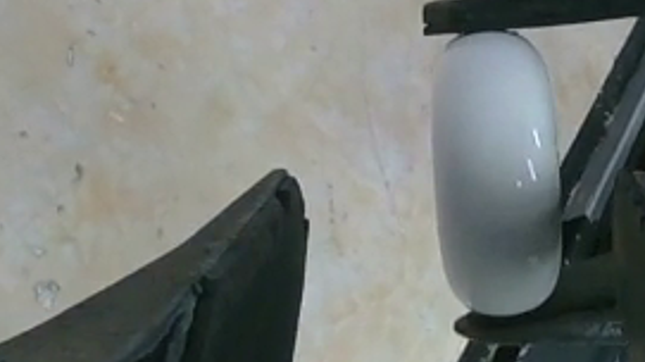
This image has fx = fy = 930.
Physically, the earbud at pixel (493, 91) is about 4.6 cm in length.
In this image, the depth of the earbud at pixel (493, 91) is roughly 14.5 cm.
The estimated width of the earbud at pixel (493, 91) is 2.0 cm.
